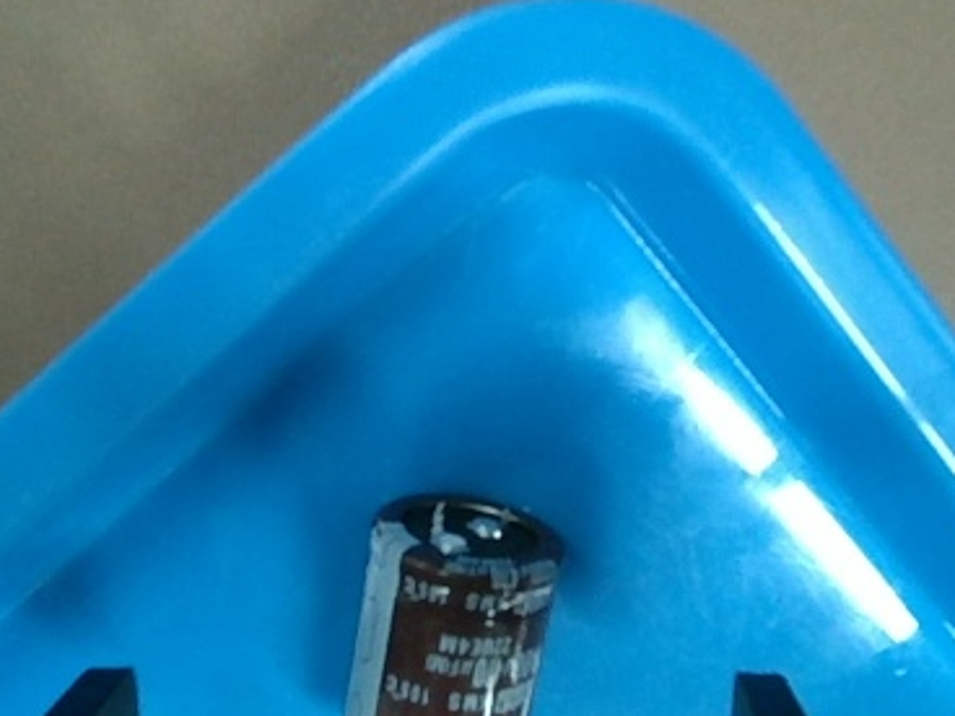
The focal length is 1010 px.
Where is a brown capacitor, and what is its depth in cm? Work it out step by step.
Location: (452, 678)
Opposite edges: (354, 657), (536, 684)
Span in pixels = √((536 − 354)² + (684 − 657)²) = 184 px
Physical span ≈ 2.8 cm
Depth = focal length × physical span / span in pixels = 1010 × 2.8 / 184 = 15.4 cm
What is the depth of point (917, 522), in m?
0.16
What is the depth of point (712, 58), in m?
0.13
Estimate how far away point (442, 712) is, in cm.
14.6
